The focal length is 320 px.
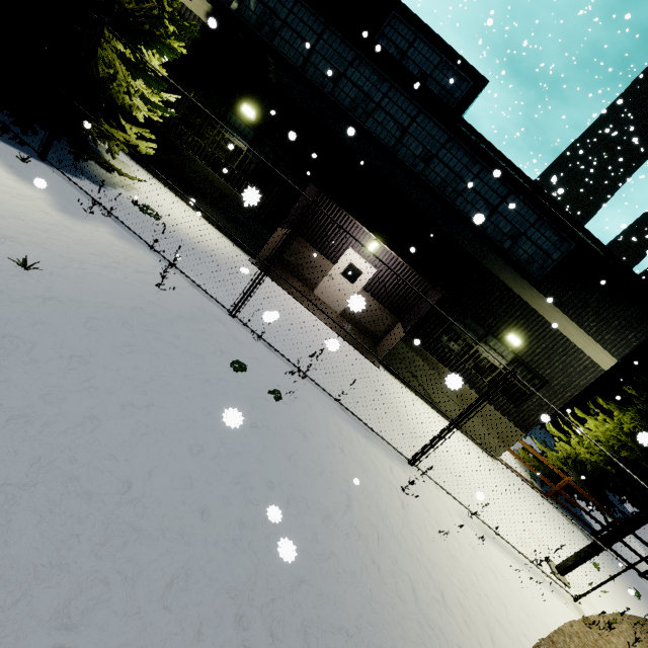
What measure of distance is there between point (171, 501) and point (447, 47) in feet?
53.4

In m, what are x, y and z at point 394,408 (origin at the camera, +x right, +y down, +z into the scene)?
(2.11, 2.53, 9.71)

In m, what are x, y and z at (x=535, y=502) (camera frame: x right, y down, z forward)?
(7.73, 6.54, 11.86)

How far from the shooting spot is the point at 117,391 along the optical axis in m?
3.83

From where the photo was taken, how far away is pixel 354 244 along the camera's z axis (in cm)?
1334

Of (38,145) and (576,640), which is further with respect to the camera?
(38,145)

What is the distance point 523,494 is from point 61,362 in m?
14.2

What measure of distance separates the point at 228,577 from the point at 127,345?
3.13 metres

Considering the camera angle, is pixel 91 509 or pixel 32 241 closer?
pixel 91 509

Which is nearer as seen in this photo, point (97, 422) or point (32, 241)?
point (97, 422)

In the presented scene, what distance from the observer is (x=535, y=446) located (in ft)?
61.5

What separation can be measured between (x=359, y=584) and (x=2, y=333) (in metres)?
4.99

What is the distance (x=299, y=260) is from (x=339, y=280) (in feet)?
6.33

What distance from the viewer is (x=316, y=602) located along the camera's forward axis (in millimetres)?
3443

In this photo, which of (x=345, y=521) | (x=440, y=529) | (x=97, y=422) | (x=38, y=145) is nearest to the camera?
(x=97, y=422)

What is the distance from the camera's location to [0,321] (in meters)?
3.54

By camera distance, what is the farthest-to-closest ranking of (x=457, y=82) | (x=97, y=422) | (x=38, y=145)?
(x=457, y=82)
(x=38, y=145)
(x=97, y=422)

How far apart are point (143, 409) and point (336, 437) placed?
3586 millimetres

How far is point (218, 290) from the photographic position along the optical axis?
794cm

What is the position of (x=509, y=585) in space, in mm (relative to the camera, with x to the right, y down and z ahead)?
(3602, 5074, 6281)

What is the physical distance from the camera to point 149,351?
15.4 ft

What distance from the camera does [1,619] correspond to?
202 cm

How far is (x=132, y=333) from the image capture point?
475 cm
